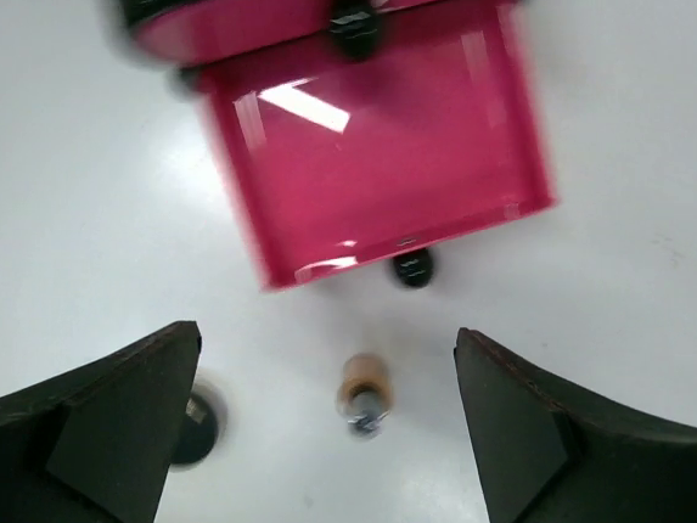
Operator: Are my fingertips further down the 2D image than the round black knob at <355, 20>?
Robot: Yes.
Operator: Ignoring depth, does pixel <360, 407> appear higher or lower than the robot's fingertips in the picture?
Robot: Pixel <360, 407> is lower in the picture.
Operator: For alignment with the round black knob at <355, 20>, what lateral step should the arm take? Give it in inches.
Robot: It's 0.4 inches to the right.
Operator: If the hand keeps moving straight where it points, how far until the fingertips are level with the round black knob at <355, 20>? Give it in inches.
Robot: Approx. 4.9 inches.
